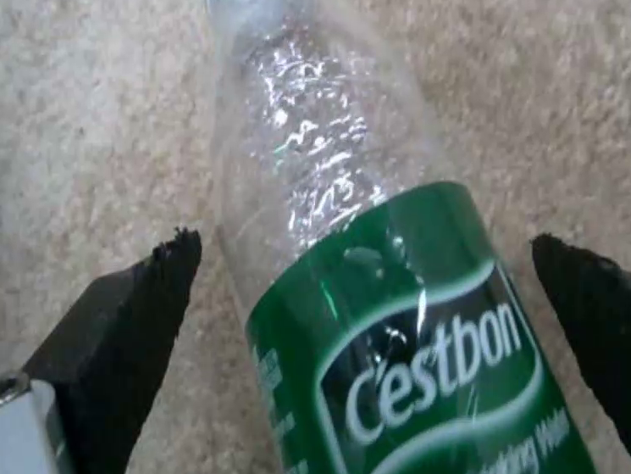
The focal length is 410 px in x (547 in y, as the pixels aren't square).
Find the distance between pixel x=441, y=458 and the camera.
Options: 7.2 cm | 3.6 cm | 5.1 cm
7.2 cm

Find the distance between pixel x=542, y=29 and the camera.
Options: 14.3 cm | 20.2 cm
14.3 cm

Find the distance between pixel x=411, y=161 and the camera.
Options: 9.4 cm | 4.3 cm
9.4 cm

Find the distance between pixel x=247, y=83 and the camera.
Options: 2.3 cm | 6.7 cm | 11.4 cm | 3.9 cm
11.4 cm

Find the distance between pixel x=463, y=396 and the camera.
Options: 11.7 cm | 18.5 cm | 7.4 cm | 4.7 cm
7.4 cm

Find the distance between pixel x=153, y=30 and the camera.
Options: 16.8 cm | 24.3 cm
16.8 cm

